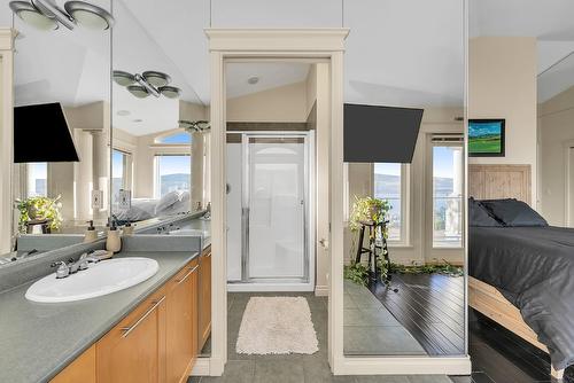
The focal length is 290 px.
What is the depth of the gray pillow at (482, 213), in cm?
276.6
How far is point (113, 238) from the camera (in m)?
1.887
